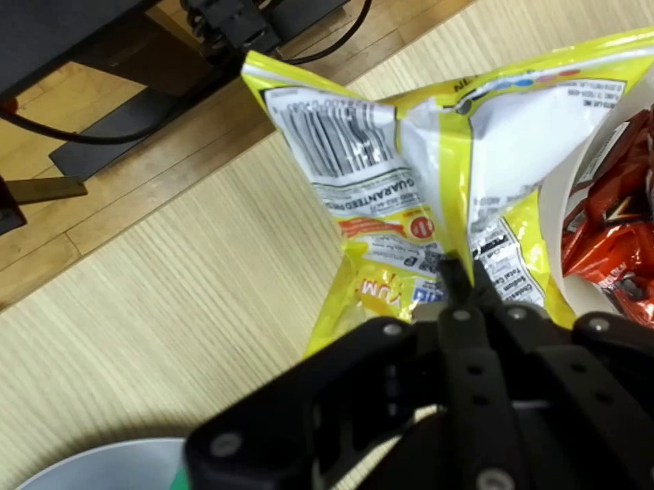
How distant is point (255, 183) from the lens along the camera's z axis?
0.32 m

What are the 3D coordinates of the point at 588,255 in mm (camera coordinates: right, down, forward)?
(159, 6, 291)

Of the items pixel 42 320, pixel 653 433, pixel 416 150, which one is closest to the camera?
pixel 653 433

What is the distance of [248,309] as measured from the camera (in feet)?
1.10

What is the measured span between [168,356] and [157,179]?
31.46 inches

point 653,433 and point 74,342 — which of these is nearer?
point 653,433

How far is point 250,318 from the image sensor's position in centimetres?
33.5

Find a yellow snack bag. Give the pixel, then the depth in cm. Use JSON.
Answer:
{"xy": [366, 177], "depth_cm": 15.8}

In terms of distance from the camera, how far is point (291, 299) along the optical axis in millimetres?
334

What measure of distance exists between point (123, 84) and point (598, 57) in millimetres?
994

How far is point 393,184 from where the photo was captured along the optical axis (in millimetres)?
156

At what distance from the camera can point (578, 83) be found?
13.4 cm

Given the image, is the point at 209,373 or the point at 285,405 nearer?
the point at 285,405

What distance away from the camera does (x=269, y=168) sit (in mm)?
315

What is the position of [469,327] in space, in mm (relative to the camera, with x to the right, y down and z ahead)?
(35, 20, 120)

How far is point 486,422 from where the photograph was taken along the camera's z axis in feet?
0.27

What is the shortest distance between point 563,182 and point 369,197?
0.19 metres

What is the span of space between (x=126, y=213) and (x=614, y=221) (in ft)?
3.26
